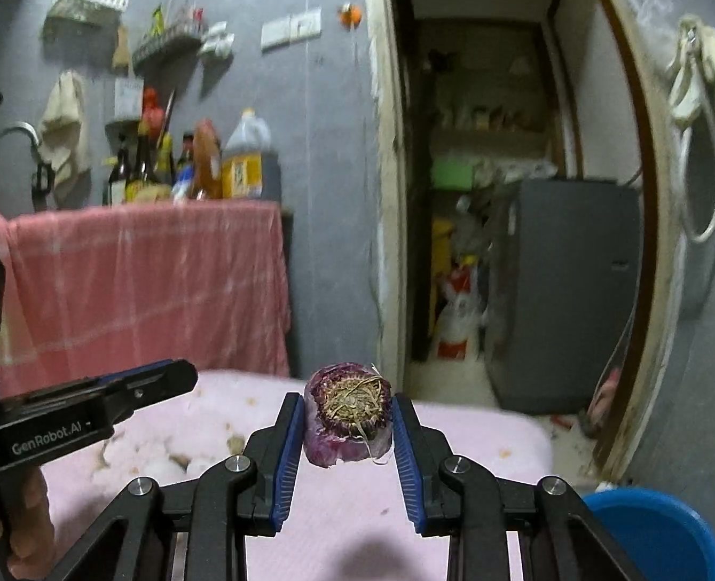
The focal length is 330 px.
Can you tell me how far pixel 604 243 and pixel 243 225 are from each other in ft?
3.55

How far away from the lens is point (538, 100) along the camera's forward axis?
60.39 inches

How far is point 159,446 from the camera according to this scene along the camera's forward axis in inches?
9.78

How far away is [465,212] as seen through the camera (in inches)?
62.72

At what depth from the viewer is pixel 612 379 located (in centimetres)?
88.1

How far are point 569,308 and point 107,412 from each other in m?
1.17

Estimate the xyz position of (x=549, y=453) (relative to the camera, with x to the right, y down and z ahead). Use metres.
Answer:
(0.195, 0.157, 0.258)

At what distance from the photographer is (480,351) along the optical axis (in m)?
1.61

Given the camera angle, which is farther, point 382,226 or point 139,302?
point 382,226

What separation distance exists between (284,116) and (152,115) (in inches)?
18.28

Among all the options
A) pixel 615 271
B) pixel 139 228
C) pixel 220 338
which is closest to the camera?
pixel 139 228

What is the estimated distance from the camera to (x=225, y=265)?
526mm

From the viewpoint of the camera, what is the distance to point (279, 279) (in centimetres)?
70.1

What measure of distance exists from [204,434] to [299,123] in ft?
2.28

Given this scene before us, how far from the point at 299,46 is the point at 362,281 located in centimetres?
63.5

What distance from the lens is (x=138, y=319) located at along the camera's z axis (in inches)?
14.18

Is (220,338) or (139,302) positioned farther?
(220,338)

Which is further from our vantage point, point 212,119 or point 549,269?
point 549,269

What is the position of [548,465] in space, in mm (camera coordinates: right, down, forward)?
(177, 155, 231)

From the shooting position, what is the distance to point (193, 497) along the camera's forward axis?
0.192ft

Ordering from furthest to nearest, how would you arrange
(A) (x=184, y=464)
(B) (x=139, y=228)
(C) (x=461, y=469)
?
1. (B) (x=139, y=228)
2. (A) (x=184, y=464)
3. (C) (x=461, y=469)

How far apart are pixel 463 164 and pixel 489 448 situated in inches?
70.34

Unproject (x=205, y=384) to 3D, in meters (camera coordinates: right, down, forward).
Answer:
(-0.194, 0.118, 0.376)
